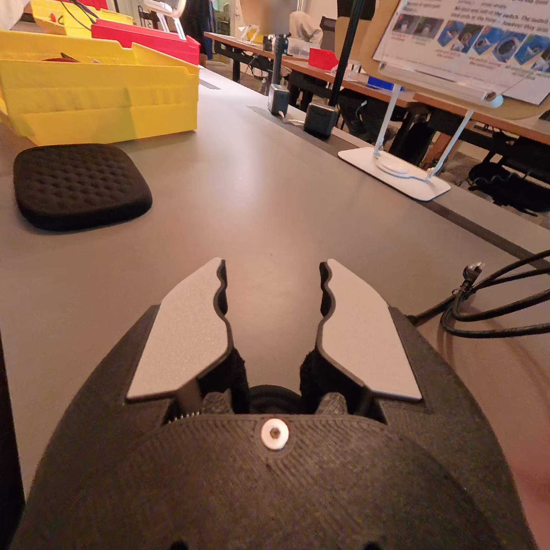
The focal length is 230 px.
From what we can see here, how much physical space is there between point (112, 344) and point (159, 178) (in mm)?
262

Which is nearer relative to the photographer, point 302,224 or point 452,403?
point 452,403

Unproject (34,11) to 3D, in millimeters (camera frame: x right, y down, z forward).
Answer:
(-926, -1018, 890)

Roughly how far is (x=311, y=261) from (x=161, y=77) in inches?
15.37

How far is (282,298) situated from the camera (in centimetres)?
23.1

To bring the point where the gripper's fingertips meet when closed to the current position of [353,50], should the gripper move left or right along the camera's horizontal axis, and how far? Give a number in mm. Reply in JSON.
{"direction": "right", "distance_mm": 566}

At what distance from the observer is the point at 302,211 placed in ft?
1.136

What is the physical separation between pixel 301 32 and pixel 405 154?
6.620 feet

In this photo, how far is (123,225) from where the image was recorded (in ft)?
0.860

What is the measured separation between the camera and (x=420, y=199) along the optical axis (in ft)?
1.440

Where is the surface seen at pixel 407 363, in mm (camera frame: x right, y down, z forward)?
(40, 27, 70)

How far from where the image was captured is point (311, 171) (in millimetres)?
450

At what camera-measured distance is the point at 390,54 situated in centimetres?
42.1

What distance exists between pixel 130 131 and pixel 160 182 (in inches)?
5.84

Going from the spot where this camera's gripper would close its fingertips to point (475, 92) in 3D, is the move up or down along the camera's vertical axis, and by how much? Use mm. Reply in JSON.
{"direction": "up", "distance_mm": 268}

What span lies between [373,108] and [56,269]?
2014 mm

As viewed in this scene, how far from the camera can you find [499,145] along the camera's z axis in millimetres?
1268

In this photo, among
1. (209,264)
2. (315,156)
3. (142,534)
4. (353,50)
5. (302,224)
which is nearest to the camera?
(142,534)

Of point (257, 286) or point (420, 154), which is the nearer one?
point (257, 286)

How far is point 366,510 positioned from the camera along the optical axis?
1.57 inches

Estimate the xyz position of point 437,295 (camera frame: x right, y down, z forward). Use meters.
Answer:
(0.191, 0.024, 0.272)

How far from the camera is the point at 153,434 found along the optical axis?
50 millimetres

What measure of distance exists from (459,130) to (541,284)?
296 millimetres

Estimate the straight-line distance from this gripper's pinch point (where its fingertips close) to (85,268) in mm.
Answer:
190

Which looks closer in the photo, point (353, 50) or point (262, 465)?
point (262, 465)

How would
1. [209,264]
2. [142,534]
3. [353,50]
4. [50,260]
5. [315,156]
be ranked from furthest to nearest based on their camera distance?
[353,50] > [315,156] > [50,260] > [209,264] > [142,534]

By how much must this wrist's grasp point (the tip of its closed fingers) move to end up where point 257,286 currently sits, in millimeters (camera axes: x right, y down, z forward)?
(-18, 20, 91)
